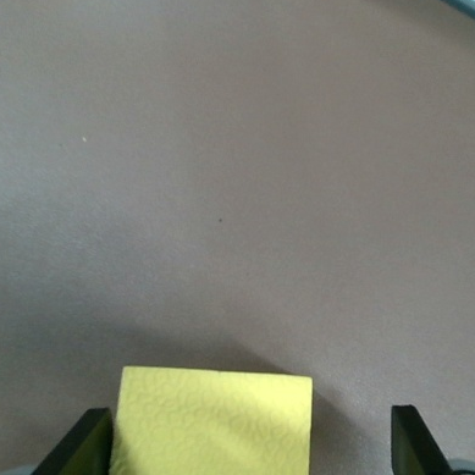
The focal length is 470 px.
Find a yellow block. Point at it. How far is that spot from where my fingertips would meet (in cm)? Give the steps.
Where the fingertips would meet: at (253, 414), depth ≈ 16.4 cm
Yellow block: at (210, 459), depth ≈ 13.5 cm
Ahead = object depth - fingertip depth = 13.5 - 16.4 = -2.9 cm
Right of the fingertips ≈ -1.1 cm
Down from the fingertips ≈ 0.3 cm
Total distance = √(ahead² + right² + down²) = √((-2.9)² + (-1.1)² + 0.3²) = 3.1 cm
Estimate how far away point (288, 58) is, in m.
0.26
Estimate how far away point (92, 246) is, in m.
0.22
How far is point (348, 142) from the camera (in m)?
0.24
